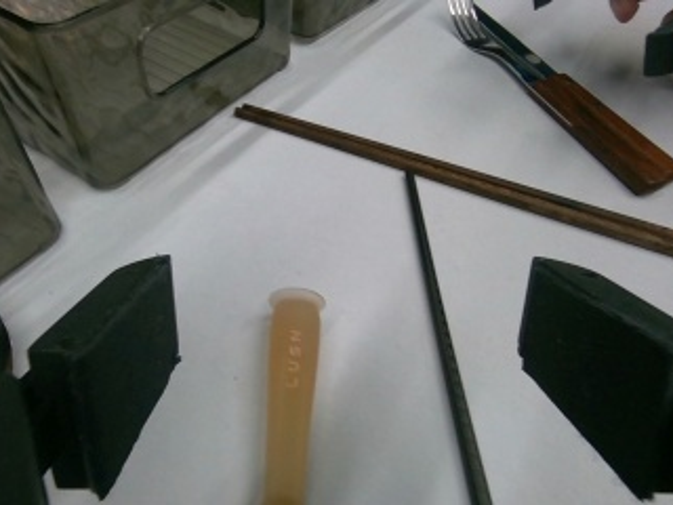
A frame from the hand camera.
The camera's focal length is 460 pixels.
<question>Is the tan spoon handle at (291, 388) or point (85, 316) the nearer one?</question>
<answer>point (85, 316)</answer>
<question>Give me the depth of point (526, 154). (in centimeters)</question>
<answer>25.9 centimeters</answer>
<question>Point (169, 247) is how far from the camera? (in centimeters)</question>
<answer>18.8 centimeters</answer>
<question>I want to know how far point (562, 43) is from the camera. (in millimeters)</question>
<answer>347 millimeters</answer>
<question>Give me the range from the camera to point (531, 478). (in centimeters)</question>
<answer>15.3 centimeters</answer>
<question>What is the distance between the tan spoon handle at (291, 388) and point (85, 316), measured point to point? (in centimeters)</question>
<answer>8.4 centimeters</answer>
